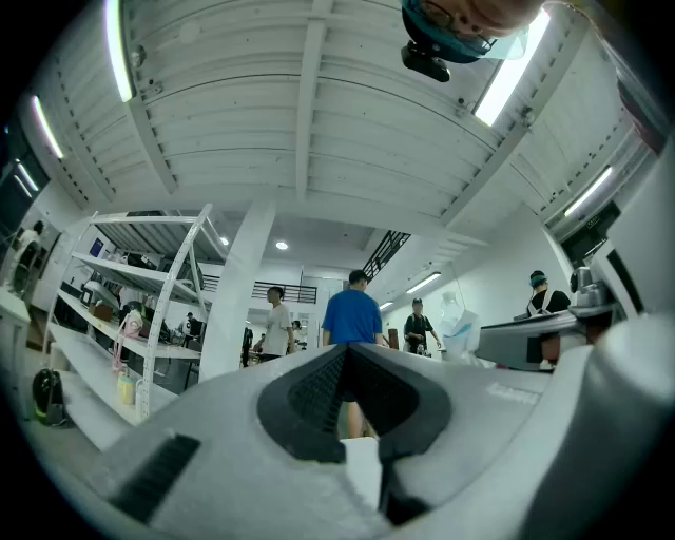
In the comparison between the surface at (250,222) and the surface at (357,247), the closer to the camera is the surface at (250,222).
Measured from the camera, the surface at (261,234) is 1.45 m away.
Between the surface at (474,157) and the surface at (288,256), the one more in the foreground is the surface at (474,157).
